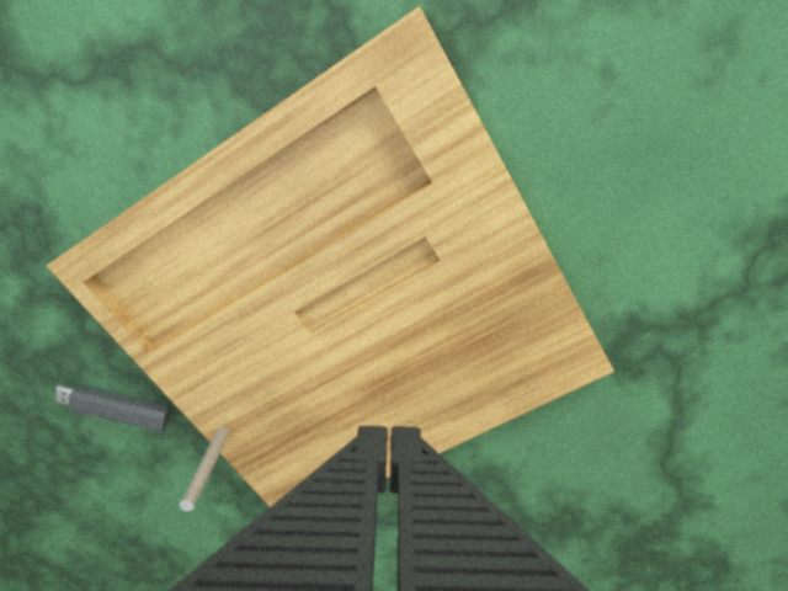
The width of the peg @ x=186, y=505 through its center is 5 millimeters.
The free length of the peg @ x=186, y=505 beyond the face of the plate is 41 millimeters.
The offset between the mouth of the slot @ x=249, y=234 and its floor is 8 millimeters.
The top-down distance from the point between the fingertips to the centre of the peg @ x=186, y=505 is 89 millimeters.
